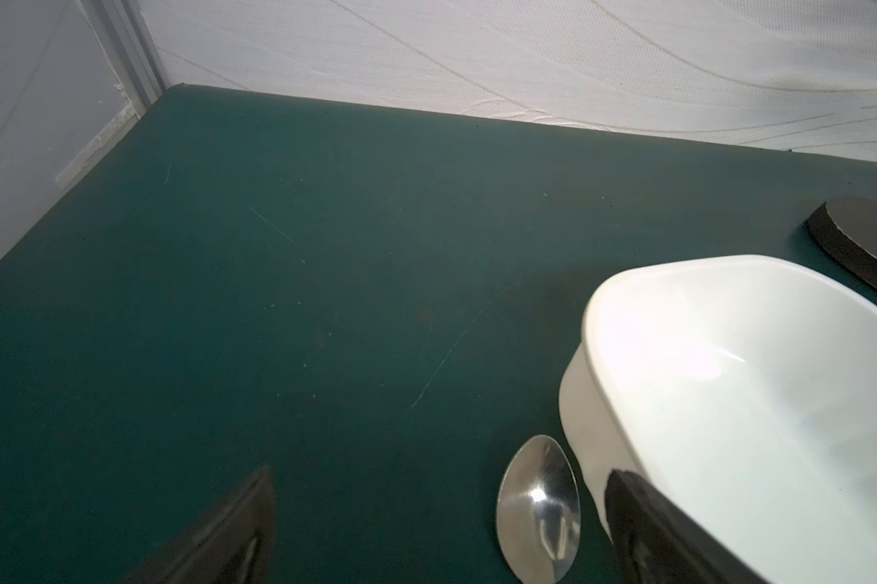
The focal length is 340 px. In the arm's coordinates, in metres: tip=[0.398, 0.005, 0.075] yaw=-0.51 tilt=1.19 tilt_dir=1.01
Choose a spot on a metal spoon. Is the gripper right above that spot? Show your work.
Metal spoon: pixel (538, 504)
Spot straight below the gripper: (429, 534)
Gap right in the picture ~ 0.044 m
Gap up in the picture ~ 0.009 m
Picture right, in the arm's axes = (cos(yaw), sin(yaw)) = (cos(-0.51), sin(-0.51)) = (0.873, -0.488)
Picture up, in the arm's axes = (-sin(yaw), cos(yaw)) = (0.488, 0.873)
Move = gap right * picture right + gap up * picture up = 0.044 * (0.873, -0.488) + 0.009 * (0.488, 0.873) = (0.043, -0.014) m
New position = tip + move = (0.398, 0.005) + (0.043, -0.014) = (0.441, -0.009) m
Distance to move = sqrt(0.043**2 + (-0.014)**2) = 0.045 m
Lined up (within 0.02 m)? 0.045 >= 0.02, so no
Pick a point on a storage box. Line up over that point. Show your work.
Storage box: pixel (755, 402)
Spot straight below the gripper: (429, 534)
Gap right in the picture ~ 0.192 m
Gap up in the picture ~ 0.065 m
Picture right, in the arm's axes = (cos(yaw), sin(yaw)) = (cos(-0.51), sin(-0.51)) = (0.873, -0.488)
Picture up, in the arm's axes = (-sin(yaw), cos(yaw)) = (0.488, 0.873)
Move = gap right * picture right + gap up * picture up = 0.192 * (0.873, -0.488) + 0.065 * (0.488, 0.873) = (0.199, -0.037) m
New position = tip + move = (0.398, 0.005) + (0.199, -0.037) = (0.597, -0.032) m
Distance to move = sqrt(0.199**2 + (-0.037)**2) = 0.202 m
Lined up to begin with (within 0.02 m)? 0.202 >= 0.02, so no
